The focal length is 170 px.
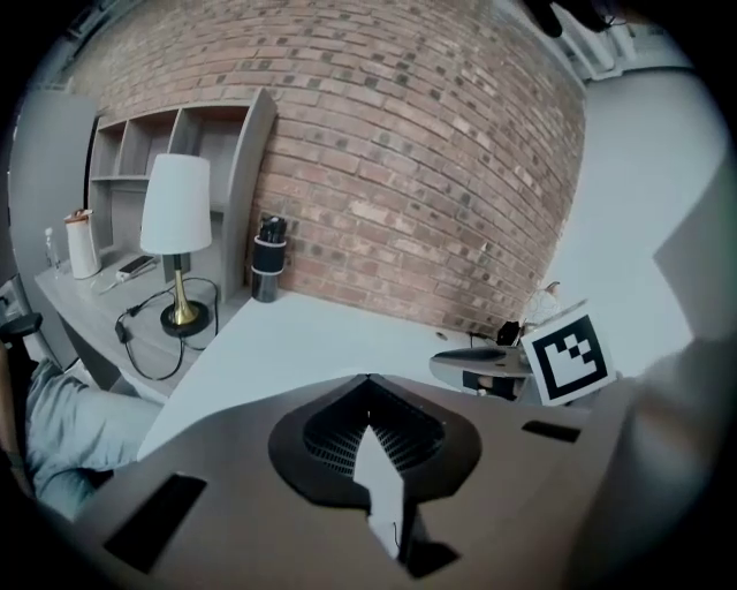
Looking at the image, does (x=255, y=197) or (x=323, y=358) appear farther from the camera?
(x=255, y=197)

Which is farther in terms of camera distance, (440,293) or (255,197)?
(440,293)

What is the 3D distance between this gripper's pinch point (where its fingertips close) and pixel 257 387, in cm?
28.8

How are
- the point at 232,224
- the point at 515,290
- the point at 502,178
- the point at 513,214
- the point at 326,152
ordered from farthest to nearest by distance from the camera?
the point at 515,290
the point at 513,214
the point at 502,178
the point at 326,152
the point at 232,224

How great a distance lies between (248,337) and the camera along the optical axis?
356mm

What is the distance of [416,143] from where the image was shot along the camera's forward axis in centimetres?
42.9

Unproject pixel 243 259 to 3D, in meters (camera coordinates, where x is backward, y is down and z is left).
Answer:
(-0.498, -0.106, 0.409)

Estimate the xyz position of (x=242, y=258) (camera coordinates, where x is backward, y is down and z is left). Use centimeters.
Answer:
(-48.9, -10.8, 40.7)

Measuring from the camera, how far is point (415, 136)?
41.8cm

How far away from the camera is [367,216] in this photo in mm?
519

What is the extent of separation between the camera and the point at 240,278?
0.504 meters

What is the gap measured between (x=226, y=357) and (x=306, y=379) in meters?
0.175

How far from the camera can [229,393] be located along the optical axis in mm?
230

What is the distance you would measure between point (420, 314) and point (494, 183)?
58.9cm

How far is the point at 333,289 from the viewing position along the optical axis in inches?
24.15

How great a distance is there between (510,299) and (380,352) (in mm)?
748

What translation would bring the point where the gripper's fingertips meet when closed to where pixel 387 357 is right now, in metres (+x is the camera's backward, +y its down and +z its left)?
(-0.358, 0.132, -0.048)

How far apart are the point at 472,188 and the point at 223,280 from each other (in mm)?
851

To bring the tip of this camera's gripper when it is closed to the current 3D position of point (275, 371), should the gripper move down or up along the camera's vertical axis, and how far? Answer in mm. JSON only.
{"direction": "down", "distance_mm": 109}

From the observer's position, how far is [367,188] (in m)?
0.482

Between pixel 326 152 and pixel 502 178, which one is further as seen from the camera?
pixel 502 178

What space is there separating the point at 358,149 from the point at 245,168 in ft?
1.048

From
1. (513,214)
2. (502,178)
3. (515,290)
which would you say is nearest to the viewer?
(502,178)

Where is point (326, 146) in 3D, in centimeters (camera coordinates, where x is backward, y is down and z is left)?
(-41.3, -42.4, 12.0)

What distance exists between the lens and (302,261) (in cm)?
55.7

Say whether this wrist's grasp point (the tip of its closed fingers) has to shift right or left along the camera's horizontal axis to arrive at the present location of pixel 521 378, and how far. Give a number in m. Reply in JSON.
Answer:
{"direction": "right", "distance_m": 0.127}

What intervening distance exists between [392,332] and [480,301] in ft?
1.513
